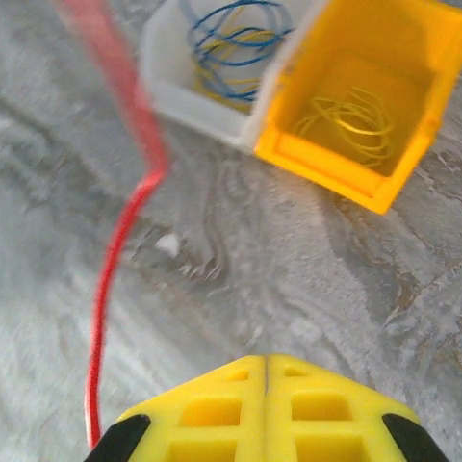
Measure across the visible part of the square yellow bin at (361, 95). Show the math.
Real size ≈ 12.3 cm
Opposite edges: (291, 54), (441, 120)
Apparent size = √((441 − 291)² + (120 − 54)²) = 164 px
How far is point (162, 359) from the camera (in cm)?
28.6
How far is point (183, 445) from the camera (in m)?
0.06
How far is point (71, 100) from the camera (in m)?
0.38
